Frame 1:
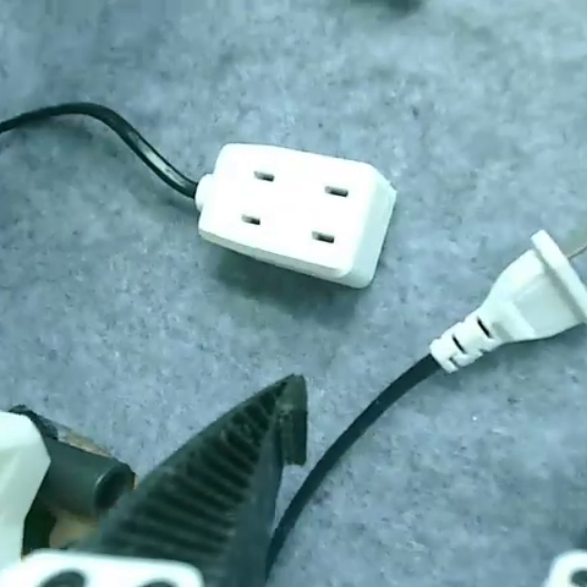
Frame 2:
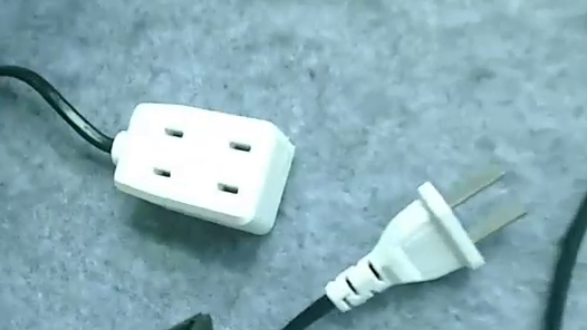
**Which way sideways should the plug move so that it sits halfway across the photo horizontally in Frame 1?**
left

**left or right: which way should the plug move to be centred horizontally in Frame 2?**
left

